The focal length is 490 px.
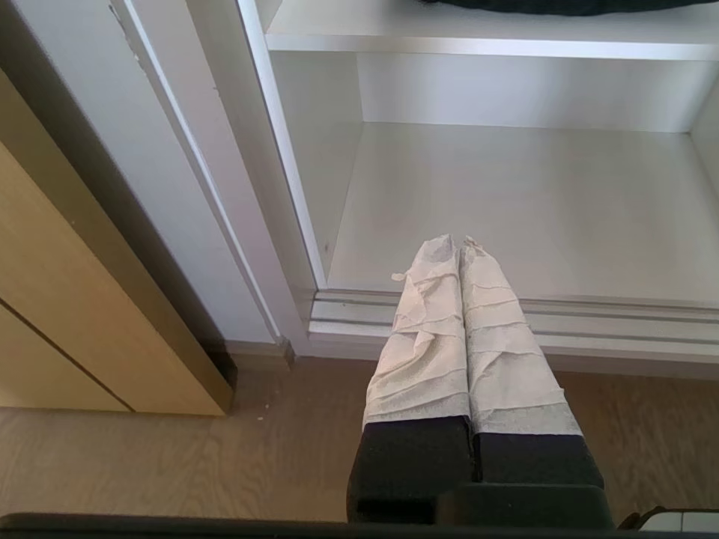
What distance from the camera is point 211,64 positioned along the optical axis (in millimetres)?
453

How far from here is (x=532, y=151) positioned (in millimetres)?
1123

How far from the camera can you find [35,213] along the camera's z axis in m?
0.465

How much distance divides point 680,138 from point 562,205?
1.364 feet

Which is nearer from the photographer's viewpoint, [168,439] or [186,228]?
[186,228]

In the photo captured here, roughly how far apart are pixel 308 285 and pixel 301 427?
24.9 centimetres

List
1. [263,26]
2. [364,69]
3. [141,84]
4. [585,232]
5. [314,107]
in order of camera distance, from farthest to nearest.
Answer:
[364,69], [585,232], [314,107], [263,26], [141,84]

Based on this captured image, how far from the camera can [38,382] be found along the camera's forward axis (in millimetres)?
848

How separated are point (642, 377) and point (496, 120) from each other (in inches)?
26.97

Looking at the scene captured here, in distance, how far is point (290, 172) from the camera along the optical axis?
703mm

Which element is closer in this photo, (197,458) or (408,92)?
(197,458)

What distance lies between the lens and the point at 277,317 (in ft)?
2.688

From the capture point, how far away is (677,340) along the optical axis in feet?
2.590

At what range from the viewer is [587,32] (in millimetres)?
507

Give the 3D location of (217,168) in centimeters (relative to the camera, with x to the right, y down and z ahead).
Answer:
(-15.2, -10.9, 54.8)

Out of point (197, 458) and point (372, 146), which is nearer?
point (197, 458)

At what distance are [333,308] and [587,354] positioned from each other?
462mm

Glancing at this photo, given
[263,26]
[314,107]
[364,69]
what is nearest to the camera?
[263,26]

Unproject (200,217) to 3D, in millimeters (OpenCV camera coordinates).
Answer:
(-187, -62, 601)

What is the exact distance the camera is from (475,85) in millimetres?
1116

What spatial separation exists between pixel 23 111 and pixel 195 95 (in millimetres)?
133

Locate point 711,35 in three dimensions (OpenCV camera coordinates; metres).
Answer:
(0.378, -0.252, 0.487)

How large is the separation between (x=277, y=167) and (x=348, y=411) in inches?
17.48
